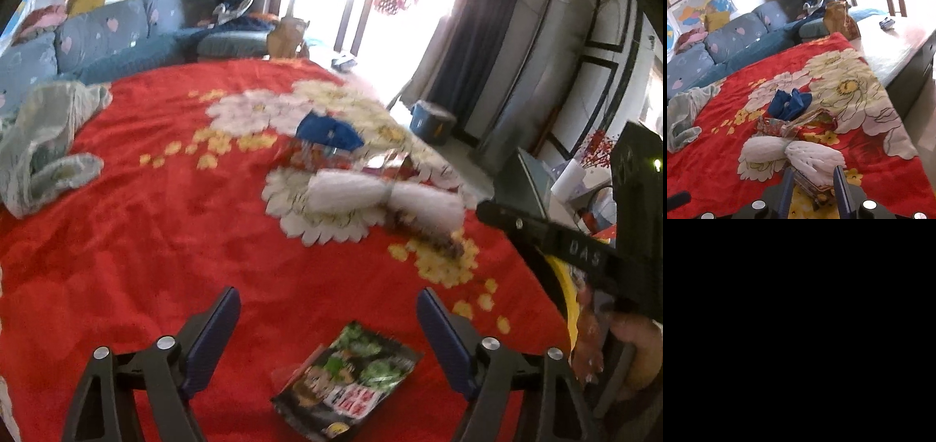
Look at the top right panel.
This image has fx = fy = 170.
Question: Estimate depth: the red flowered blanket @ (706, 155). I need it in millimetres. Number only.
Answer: 293

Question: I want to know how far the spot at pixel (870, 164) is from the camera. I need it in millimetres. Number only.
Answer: 164

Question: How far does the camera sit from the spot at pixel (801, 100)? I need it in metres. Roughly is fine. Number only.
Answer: 0.27

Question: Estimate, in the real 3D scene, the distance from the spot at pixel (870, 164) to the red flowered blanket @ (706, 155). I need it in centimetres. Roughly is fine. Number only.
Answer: 30

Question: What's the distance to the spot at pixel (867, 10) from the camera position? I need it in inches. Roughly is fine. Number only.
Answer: 64

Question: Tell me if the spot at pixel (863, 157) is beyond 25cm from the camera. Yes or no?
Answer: no

